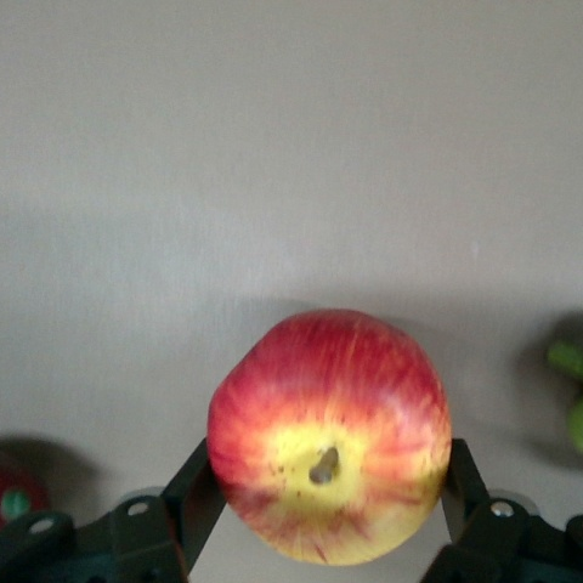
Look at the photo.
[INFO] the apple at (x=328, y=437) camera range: 11.7 centimetres
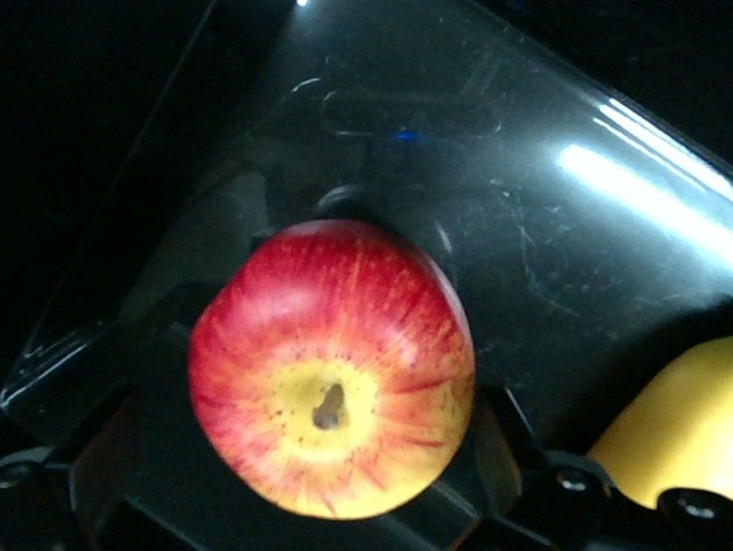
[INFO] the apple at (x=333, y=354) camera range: 12.2 centimetres
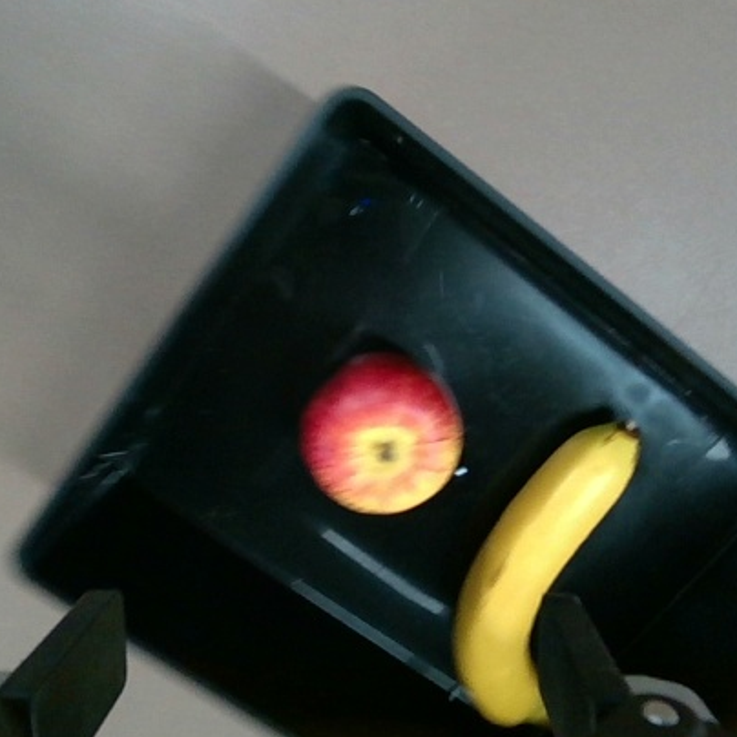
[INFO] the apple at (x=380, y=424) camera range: 30.7 centimetres
